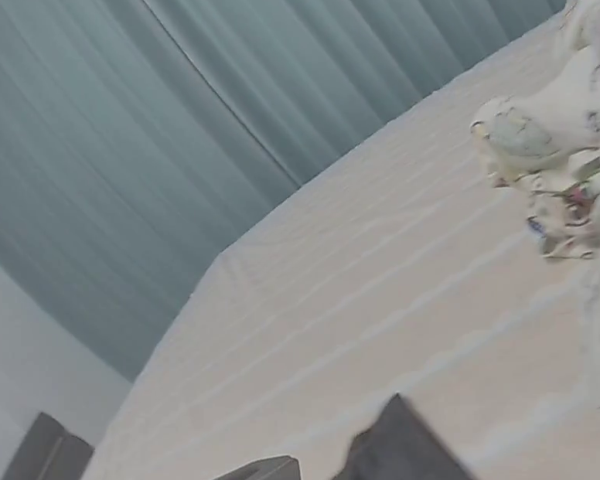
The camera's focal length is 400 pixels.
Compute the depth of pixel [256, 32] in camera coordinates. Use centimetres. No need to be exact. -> In camera coordinates, pixel [256, 32] has a depth of 145 centimetres.
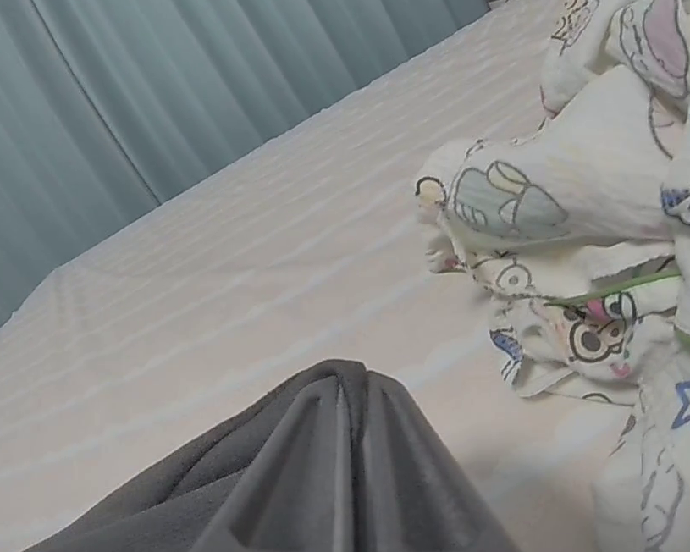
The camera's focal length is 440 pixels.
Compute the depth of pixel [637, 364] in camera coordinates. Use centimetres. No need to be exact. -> In camera coordinates, pixel [637, 364] has a depth of 13 centimetres.
